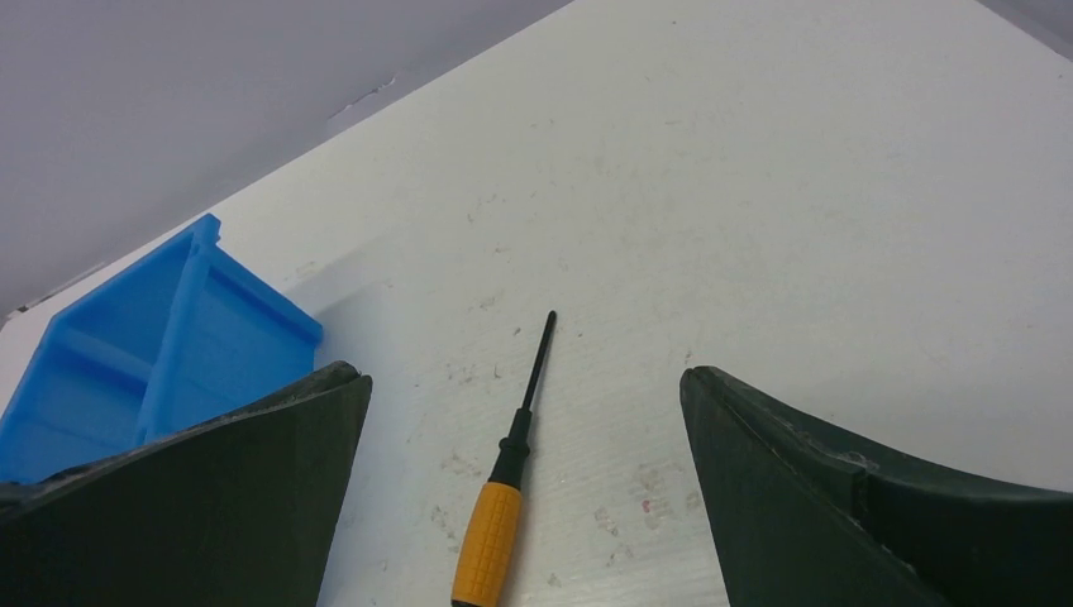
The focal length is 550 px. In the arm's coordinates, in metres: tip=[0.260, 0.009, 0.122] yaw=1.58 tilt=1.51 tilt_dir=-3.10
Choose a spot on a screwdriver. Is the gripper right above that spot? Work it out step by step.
Screwdriver: pixel (494, 521)
Going straight down, the gripper lands at: (655, 492)
Offset right in the picture: about -0.071 m
Offset up in the picture: about -0.007 m
Picture right, in the arm's axes = (cos(yaw), sin(yaw)) = (cos(1.58), sin(1.58)) = (-0.009, 1.000)
Picture up, in the arm's axes = (-sin(yaw), cos(yaw)) = (-1.000, -0.009)
Move = offset right * picture right + offset up * picture up = -0.071 * (-0.009, 1.000) + (-0.007) * (-1.000, -0.009) = (0.008, -0.071) m
New position = tip + move = (0.260, 0.009) + (0.008, -0.071) = (0.268, -0.062) m
Distance to move = sqrt(0.008^2 + (-0.071)^2) = 0.071 m
Lined up (within 0.02 m)? 0.071 >= 0.02, so no
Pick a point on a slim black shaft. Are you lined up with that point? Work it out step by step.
Slim black shaft: pixel (549, 325)
Going straight down, the gripper lands at: (655, 492)
Offset right in the picture: about -0.048 m
Offset up in the picture: about 0.101 m
Picture right, in the arm's axes = (cos(yaw), sin(yaw)) = (cos(1.58), sin(1.58)) = (-0.009, 1.000)
Picture up, in the arm's axes = (-sin(yaw), cos(yaw)) = (-1.000, -0.009)
Move = offset right * picture right + offset up * picture up = -0.048 * (-0.009, 1.000) + 0.101 * (-1.000, -0.009) = (-0.101, -0.049) m
New position = tip + move = (0.260, 0.009) + (-0.101, -0.049) = (0.159, -0.040) m
Distance to move = sqrt((-0.101)^2 + (-0.049)^2) = 0.112 m
Lined up (within 0.02 m)? 0.112 >= 0.02, so no
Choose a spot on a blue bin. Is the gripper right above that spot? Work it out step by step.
Blue bin: pixel (184, 340)
Going straight down, the gripper lands at: (655, 492)
Offset right in the picture: about -0.216 m
Offset up in the picture: about 0.082 m
Picture right, in the arm's axes = (cos(yaw), sin(yaw)) = (cos(1.58), sin(1.58)) = (-0.009, 1.000)
Picture up, in the arm's axes = (-sin(yaw), cos(yaw)) = (-1.000, -0.009)
Move = offset right * picture right + offset up * picture up = -0.216 * (-0.009, 1.000) + 0.082 * (-1.000, -0.009) = (-0.080, -0.217) m
New position = tip + move = (0.260, 0.009) + (-0.080, -0.217) = (0.180, -0.208) m
Distance to move = sqrt((-0.080)^2 + (-0.217)^2) = 0.231 m
Lined up (within 0.02 m)? 0.231 >= 0.02, so no
